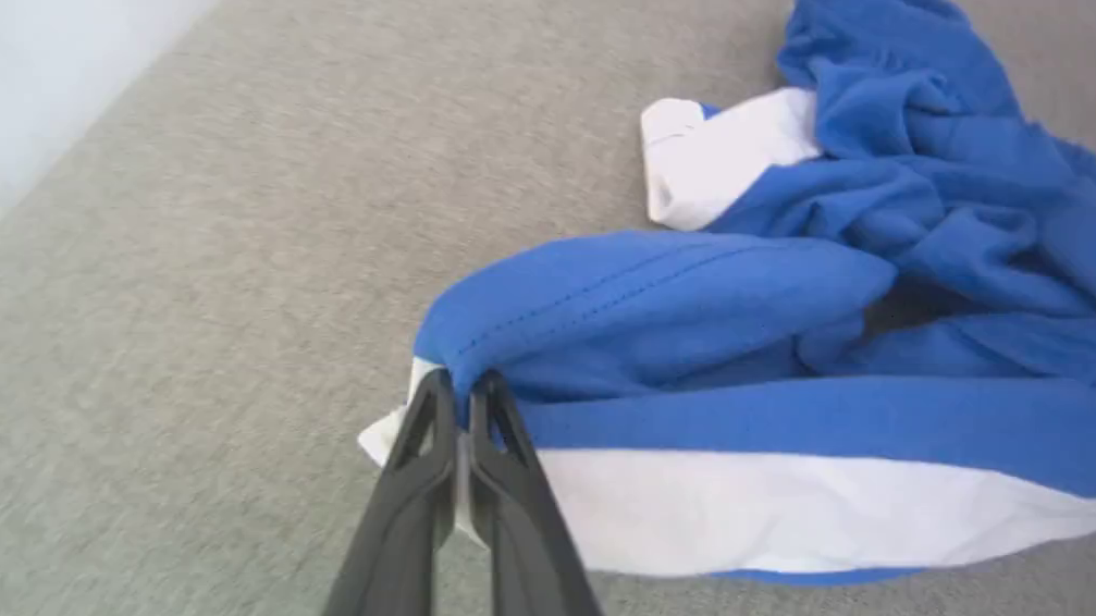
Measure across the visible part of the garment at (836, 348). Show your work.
Actual size: about 15.2 cm
Opposite edges: (644, 144), (1024, 548)
Size in pixels = sqrt((1024 - 644)^2 + (548 - 144)^2) = 555 px
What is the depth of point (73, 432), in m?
0.182
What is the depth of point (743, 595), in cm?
14.9
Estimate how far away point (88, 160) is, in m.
0.242
